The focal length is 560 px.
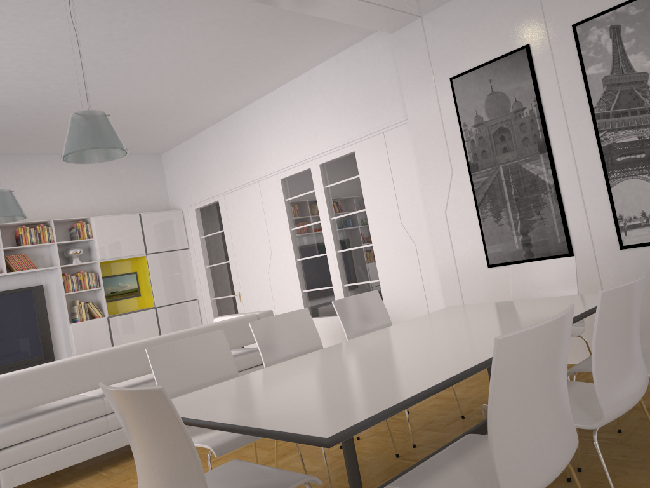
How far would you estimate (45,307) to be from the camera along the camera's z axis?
7.74 metres

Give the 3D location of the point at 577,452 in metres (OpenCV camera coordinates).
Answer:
(1.20, 1.04, 2.67)

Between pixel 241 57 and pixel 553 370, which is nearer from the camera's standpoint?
pixel 553 370

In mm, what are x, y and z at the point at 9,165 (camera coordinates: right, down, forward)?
(-4420, -934, 7893)

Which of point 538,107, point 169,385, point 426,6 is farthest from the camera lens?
point 426,6

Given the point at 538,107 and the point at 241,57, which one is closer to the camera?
the point at 538,107

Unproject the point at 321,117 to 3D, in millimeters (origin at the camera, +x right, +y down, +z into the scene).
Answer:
(-42, -1359, 6695)

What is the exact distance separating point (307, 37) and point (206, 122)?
2.81 m

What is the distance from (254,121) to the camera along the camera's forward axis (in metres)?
7.62

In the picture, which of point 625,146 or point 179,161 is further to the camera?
point 179,161

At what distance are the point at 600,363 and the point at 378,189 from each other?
4.32 meters

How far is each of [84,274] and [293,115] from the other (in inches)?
150

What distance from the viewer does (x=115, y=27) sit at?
4.82m

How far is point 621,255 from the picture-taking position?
14.1ft

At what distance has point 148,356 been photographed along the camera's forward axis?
2895mm

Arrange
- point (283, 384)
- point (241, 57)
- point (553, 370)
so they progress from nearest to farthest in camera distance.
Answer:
point (553, 370), point (283, 384), point (241, 57)

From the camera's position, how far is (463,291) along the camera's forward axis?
5329mm

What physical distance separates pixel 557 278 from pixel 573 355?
1.21m

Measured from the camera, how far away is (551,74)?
454 cm

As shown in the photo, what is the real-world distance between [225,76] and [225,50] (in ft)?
2.43

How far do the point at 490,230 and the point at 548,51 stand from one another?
5.12 feet

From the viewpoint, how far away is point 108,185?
28.9ft

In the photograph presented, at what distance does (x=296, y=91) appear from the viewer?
6969 millimetres
